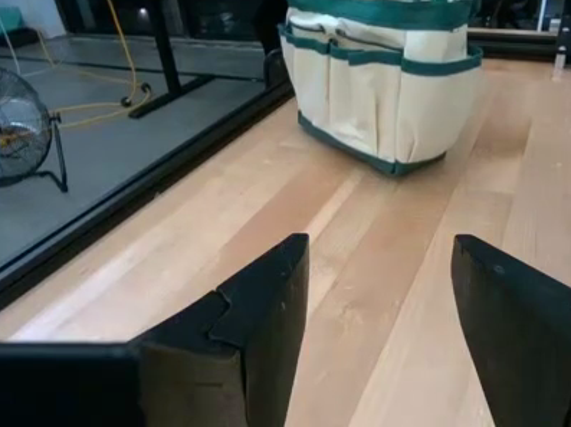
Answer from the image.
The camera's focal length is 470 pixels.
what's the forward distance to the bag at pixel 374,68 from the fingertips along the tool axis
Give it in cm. 26.9 cm more.
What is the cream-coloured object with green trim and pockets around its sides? It is a fabric tote bag with outer pockets.
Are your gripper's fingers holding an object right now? No, there is nothing between the gripper's fingers.
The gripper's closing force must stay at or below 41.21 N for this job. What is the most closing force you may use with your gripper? 41.21 N
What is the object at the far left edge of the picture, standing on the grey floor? It is a fan with a round wire guard.
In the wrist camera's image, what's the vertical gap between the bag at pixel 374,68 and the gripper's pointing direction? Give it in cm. Go 0.8 cm up.
